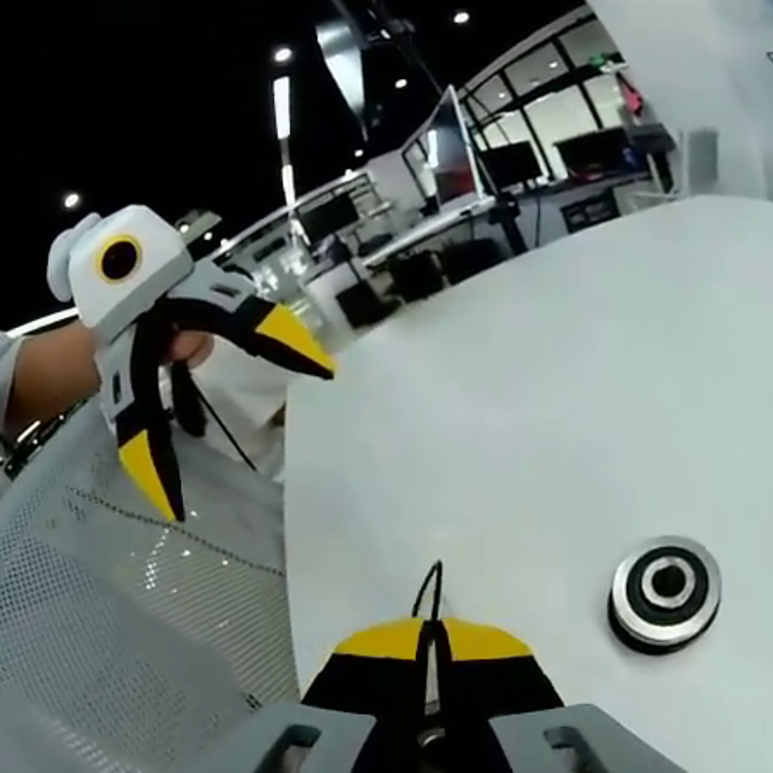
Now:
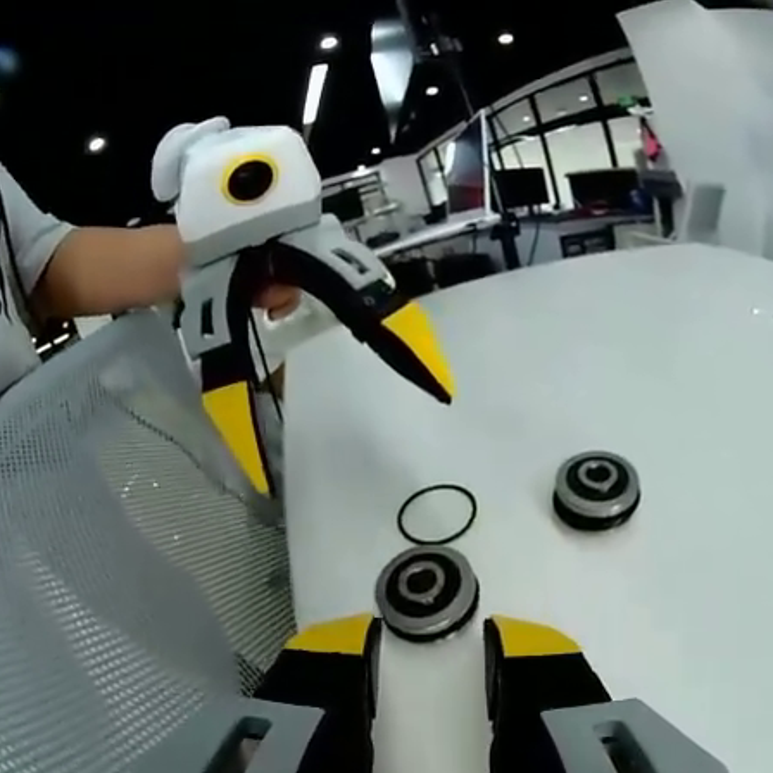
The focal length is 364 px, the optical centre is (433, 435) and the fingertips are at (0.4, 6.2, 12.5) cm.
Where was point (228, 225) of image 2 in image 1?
[117, 302]
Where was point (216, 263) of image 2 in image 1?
[120, 336]
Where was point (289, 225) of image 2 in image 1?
[168, 282]
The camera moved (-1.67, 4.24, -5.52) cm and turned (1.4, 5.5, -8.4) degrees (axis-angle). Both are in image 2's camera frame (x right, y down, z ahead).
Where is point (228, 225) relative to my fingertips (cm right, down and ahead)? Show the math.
In image 1: (117, 302)
Lens distortion: too large to triangulate
Depth ~ 13.5 cm
Right of the camera ~ -10.0 cm
Down from the camera ~ -10.3 cm
From the fingertips = (right, down, depth) - fingertips = (-10.0, -10.3, 13.5) - (0.4, 6.2, 12.5) = (-10.4, -16.5, 1.0) cm
Between the fingers? no
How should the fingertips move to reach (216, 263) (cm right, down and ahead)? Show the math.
In image 1: (120, 336)
Lens distortion: too large to triangulate
Depth ~ 15.1 cm
Right of the camera ~ -11.4 cm
Down from the camera ~ -9.1 cm
From the fingertips = (right, down, depth) - fingertips = (-11.4, -9.1, 15.1) - (0.4, 6.2, 12.5) = (-11.8, -15.3, 2.6) cm
Between the fingers? no
